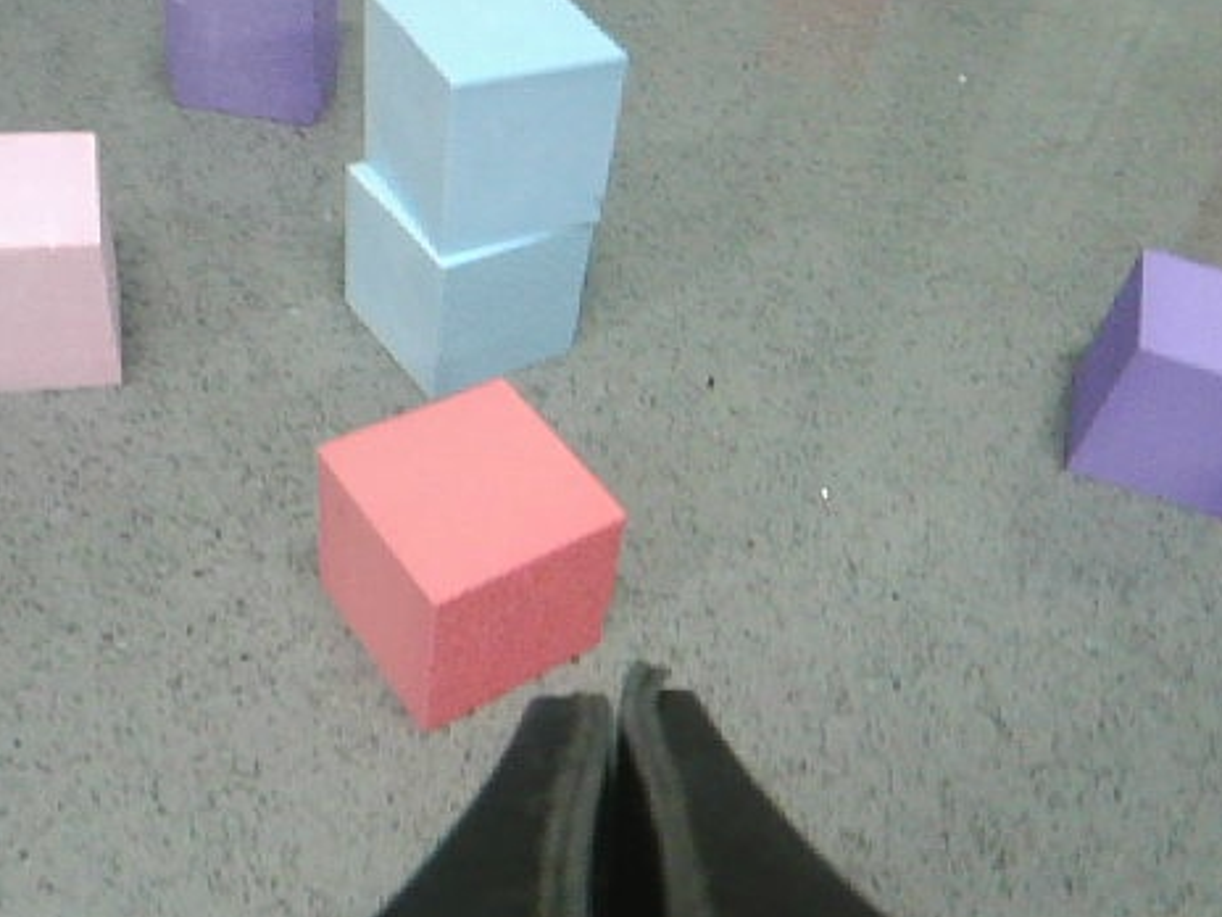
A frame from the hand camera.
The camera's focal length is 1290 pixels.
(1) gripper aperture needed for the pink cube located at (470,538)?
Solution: 8.5 centimetres
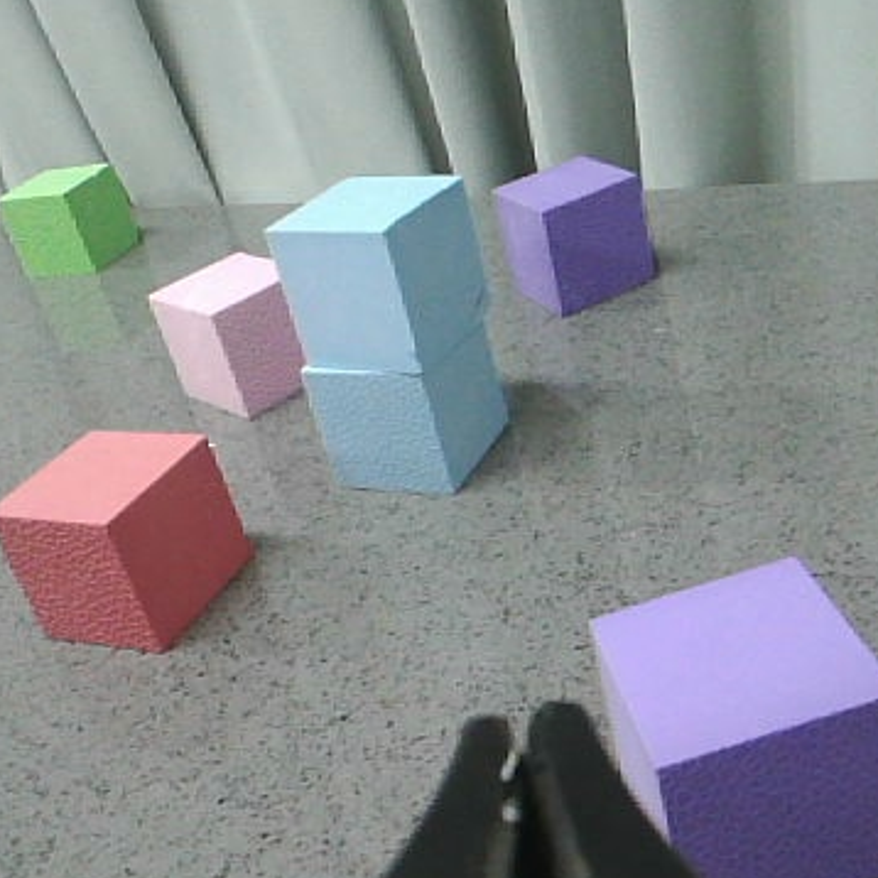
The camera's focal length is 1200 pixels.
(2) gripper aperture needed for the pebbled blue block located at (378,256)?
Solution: 8.2 centimetres
